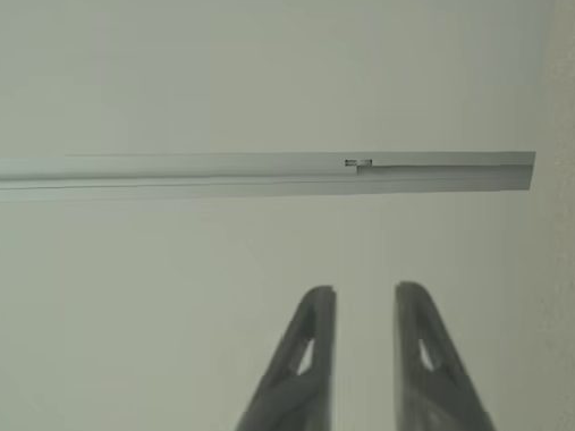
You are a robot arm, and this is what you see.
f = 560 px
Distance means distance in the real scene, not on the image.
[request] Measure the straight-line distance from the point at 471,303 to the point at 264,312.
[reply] 30.5 centimeters.
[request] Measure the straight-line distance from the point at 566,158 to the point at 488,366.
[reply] 57.2 centimeters.
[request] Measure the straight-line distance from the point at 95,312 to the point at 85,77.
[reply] 34.1 centimeters.
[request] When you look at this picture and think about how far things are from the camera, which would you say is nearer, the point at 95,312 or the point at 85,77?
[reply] The point at 85,77.
